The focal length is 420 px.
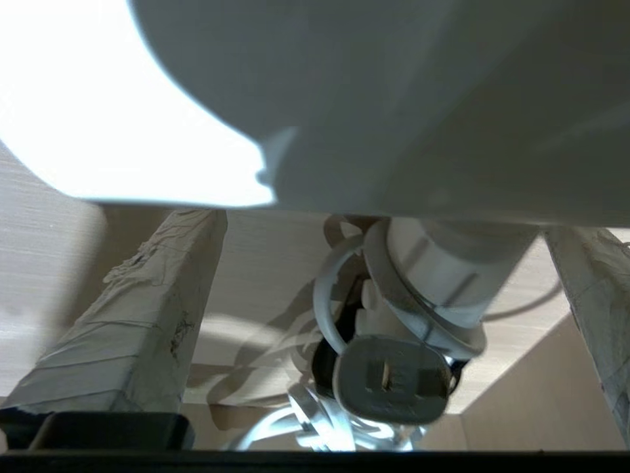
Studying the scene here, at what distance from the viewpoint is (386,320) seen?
110mm

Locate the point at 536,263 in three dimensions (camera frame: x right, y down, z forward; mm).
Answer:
(91, 11, 167)

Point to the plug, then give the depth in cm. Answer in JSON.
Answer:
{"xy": [389, 378], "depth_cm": 9.9}

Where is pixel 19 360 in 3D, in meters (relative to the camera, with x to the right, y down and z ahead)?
(-0.128, 0.054, 0.194)

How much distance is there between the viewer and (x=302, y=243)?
0.150m

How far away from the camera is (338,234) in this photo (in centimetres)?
14.9

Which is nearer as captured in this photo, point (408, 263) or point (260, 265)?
point (408, 263)

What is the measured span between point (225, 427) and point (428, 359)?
0.158m

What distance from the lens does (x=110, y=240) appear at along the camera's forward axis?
0.150 m

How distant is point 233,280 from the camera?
162 millimetres

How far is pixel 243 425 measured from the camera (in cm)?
22.4

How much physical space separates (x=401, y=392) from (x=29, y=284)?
5.46 inches

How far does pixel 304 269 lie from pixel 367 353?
0.204 feet

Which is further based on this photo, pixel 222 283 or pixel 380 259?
pixel 222 283

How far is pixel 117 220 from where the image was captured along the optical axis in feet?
0.471

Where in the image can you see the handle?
[326,293]

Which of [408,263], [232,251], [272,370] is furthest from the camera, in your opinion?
[272,370]

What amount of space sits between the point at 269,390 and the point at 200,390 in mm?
34

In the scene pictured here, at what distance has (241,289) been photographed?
16.6 centimetres
